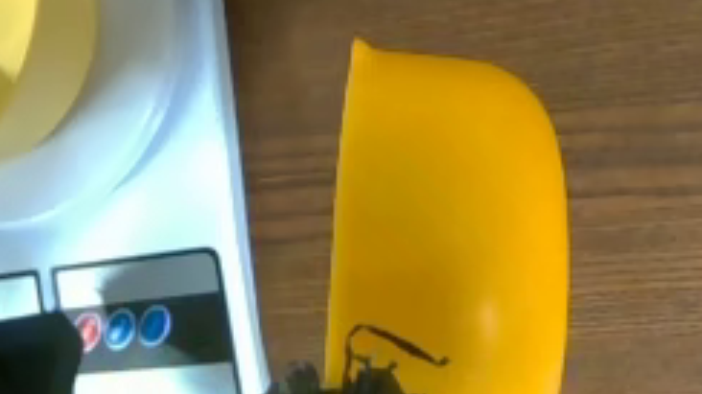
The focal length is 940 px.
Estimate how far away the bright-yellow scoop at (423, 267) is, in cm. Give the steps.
Actual span ≈ 2.9 cm
Endpoints: (332, 261), (571, 278)
Span in the image = √((571 - 332)² + (278 - 261)²) = 240 px
Distance = focal length × actual span / span in the image = 940 × 2.9 / 240 = 11.4 cm
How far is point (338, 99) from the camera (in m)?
0.33
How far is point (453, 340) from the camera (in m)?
0.11
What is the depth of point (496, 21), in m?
0.31
